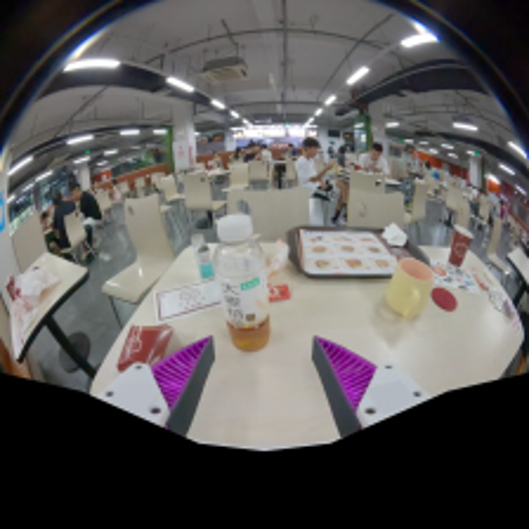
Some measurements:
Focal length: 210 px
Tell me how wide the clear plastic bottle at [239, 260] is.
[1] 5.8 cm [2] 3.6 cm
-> [1]
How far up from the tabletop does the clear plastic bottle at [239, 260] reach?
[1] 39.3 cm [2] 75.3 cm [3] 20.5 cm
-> [3]
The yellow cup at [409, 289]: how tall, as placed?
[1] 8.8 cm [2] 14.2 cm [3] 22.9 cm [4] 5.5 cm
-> [1]
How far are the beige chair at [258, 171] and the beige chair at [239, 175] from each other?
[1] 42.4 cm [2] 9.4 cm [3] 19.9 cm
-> [1]
